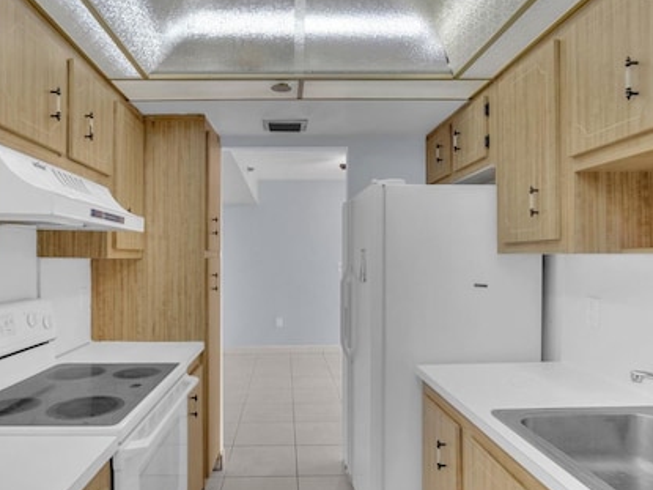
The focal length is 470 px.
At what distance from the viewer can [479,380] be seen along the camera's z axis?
190cm

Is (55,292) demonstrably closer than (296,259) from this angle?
Yes

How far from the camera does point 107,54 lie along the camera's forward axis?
1.94m

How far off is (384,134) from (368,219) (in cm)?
111

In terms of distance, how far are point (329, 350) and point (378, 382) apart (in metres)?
4.43

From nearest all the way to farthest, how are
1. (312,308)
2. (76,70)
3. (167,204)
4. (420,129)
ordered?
(76,70) → (167,204) → (420,129) → (312,308)

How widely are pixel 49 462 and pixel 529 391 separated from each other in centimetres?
158

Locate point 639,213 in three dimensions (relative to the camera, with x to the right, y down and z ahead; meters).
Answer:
(1.08, -0.10, 1.73)

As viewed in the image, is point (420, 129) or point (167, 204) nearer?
point (167, 204)

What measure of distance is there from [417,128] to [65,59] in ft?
6.69

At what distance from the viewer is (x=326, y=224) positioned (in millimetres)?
6737

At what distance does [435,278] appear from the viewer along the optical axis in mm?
2189

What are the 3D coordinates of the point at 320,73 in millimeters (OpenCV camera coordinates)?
(-38, -776, 2184)

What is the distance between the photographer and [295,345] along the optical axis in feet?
21.6

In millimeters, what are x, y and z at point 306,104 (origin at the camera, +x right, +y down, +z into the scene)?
(-119, -738, 2530)

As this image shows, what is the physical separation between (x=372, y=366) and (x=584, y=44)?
1.46 m

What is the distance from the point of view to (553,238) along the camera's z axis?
1.79 meters

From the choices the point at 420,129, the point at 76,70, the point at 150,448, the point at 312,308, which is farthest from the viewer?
the point at 312,308

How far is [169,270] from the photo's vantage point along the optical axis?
8.45ft

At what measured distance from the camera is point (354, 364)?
2580 mm

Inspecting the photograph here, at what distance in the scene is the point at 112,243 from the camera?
2150 mm

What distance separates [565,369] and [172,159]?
2.23m

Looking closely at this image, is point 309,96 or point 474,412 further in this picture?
point 309,96
